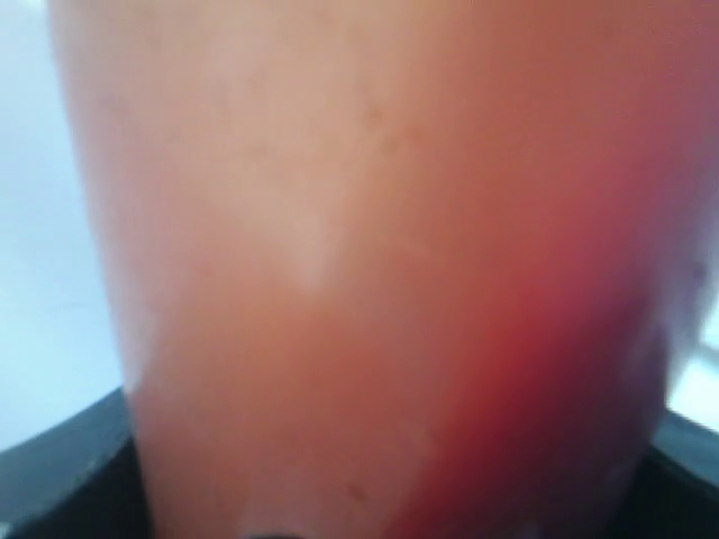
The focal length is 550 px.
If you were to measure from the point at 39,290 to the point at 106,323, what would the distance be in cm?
5.1

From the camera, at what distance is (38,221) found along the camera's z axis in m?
0.41

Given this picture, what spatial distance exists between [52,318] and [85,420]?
0.37 metres

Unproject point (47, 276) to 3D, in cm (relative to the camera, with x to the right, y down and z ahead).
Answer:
(-22.4, 2.3, 40.4)

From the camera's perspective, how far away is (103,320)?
0.42 metres

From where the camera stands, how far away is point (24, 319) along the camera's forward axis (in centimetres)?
39.5

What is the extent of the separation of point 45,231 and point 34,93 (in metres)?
0.10

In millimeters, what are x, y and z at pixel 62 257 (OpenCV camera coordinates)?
(-217, 10, 410)

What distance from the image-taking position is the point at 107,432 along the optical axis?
7.6 cm

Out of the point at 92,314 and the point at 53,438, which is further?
the point at 92,314

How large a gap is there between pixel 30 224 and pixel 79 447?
38.8cm

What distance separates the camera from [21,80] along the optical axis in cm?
40.9

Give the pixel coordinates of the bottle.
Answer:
[371,282]

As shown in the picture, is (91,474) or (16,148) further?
(16,148)

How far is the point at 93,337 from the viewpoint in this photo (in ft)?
1.36

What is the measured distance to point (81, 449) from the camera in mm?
72

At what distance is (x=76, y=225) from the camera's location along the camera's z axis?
41.7cm
